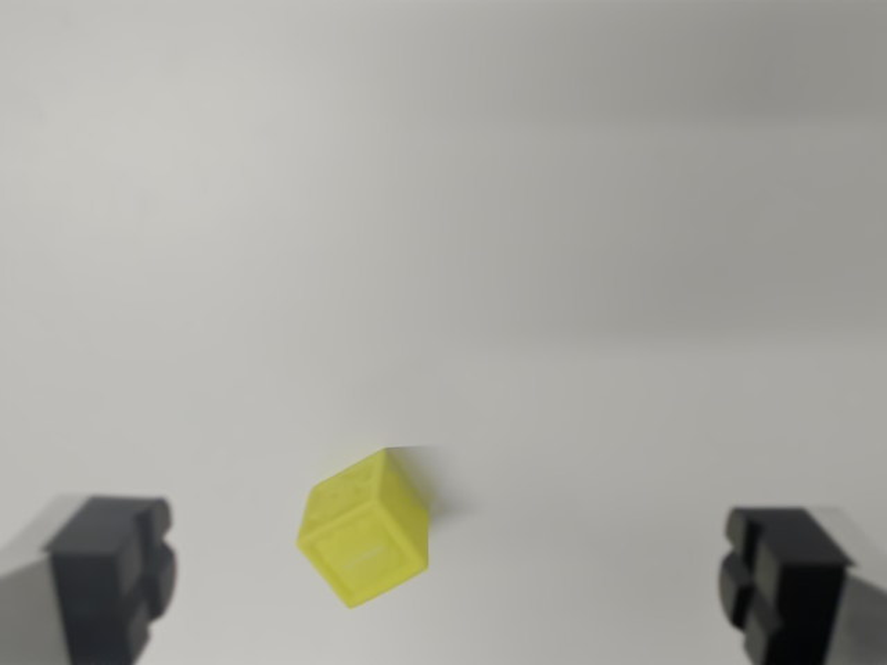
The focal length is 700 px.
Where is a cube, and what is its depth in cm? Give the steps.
Position in the image: (363, 527)
Edges: (334, 477), (395, 586)
Size in pixels = √((395 − 334)² + (586 − 477)²) = 125 px
True size ≈ 7.3 cm
Depth = focal length × true size ÷ size in pixels = 700 × 7.3 ÷ 125 = 40.9 cm
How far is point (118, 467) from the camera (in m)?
0.422
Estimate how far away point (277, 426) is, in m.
0.417
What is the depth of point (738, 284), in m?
0.398
